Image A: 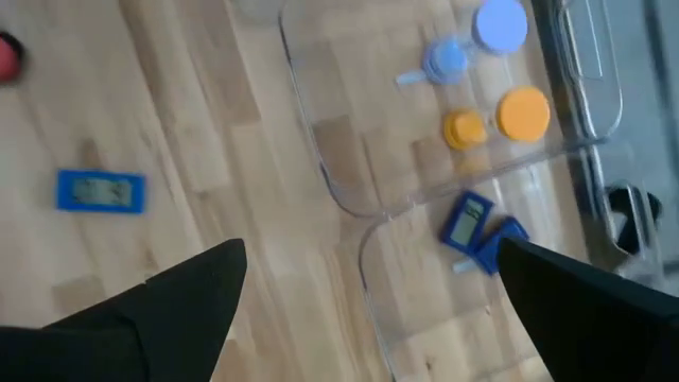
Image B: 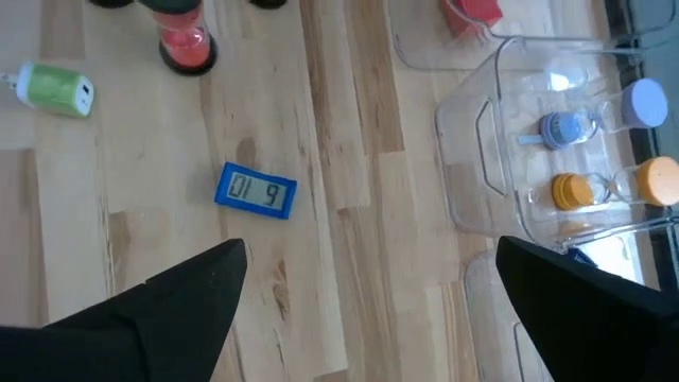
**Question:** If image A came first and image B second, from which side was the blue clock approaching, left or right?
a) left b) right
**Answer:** a

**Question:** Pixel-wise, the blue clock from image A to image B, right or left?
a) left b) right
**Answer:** b

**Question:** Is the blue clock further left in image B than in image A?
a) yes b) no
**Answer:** b

